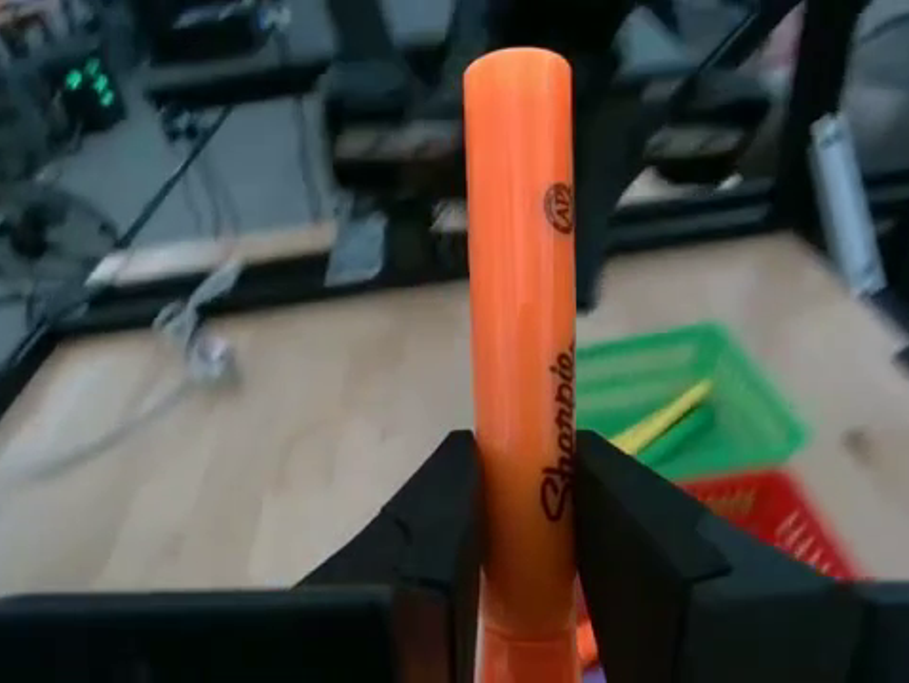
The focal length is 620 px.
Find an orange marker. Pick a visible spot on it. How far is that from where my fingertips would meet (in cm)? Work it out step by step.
Where the fingertips would meet: at (516, 454), depth ~ 11.0 cm
Orange marker: at (520, 80), depth ~ 8.8 cm
Ahead = object depth - fingertip depth = 8.8 - 11.0 = -2.2 cm
Right of the fingertips ~ -0.1 cm
Down from the fingertips ~ -5.7 cm
Straight-line distance = sqrt(ahead**2 + right**2 + down**2) = sqrt((-2.2)**2 + (-0.1)**2 + (-5.7)**2) = 6.1 cm
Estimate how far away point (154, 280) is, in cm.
64.3
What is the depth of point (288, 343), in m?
0.55
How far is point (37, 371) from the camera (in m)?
0.56
